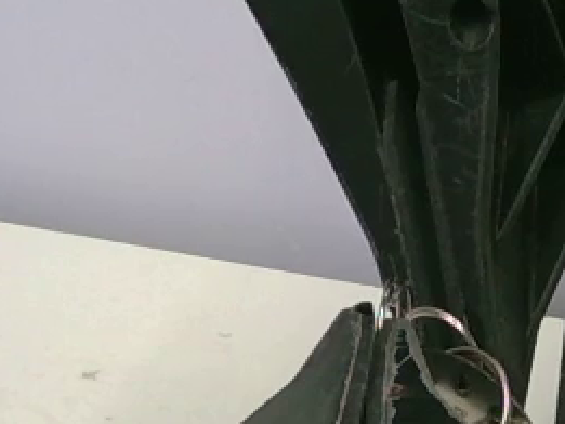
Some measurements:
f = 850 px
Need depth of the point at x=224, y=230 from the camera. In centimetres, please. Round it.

81 centimetres.

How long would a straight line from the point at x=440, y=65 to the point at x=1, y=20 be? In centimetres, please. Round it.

72 centimetres.

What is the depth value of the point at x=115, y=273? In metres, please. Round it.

0.74 metres.

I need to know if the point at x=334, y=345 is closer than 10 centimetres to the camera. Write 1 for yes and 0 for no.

0

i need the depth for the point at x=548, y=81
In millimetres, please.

179 millimetres.

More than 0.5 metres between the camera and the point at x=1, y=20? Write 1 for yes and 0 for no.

1

